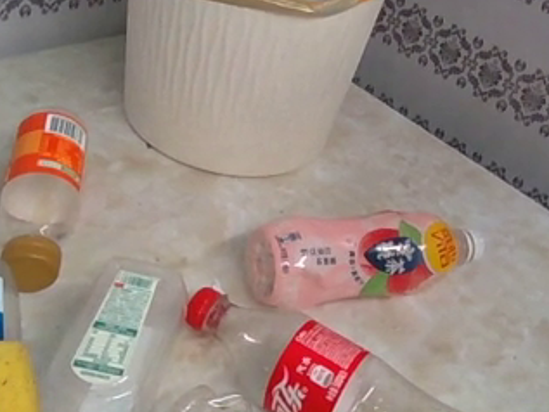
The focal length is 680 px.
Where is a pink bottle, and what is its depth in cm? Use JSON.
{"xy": [307, 263], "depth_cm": 49.8}
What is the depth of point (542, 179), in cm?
81.8
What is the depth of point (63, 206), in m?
0.518
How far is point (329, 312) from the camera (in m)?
0.538
